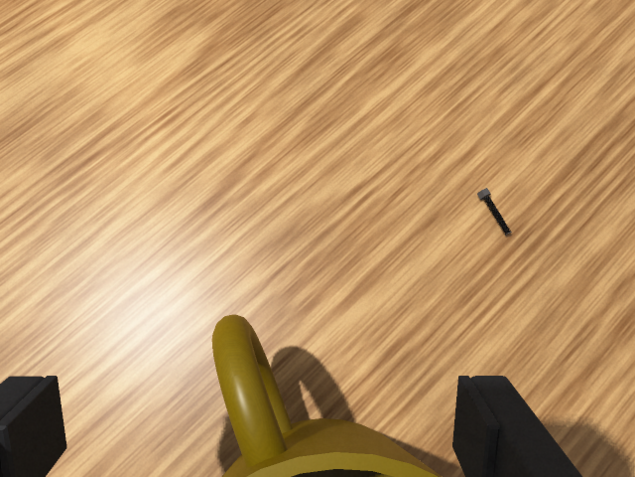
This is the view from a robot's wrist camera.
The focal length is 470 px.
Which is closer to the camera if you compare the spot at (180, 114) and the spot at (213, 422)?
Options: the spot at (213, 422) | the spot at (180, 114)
the spot at (213, 422)
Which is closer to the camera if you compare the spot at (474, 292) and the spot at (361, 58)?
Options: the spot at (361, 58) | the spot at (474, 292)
the spot at (474, 292)
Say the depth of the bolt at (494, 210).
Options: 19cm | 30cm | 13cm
19cm
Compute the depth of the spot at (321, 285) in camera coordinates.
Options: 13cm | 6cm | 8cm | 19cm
19cm
